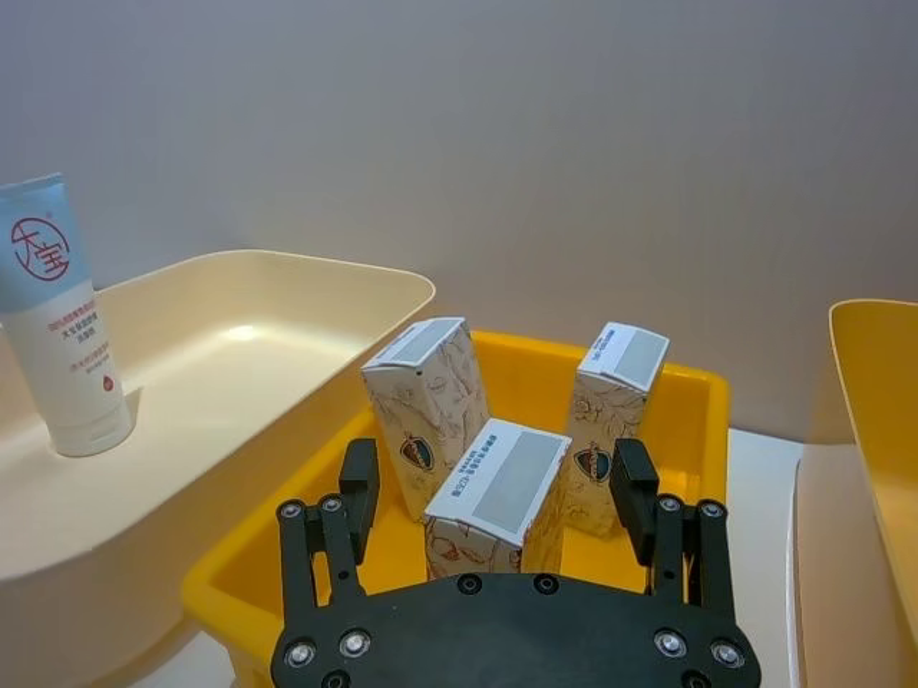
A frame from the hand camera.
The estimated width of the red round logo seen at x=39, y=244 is 3.1 cm.
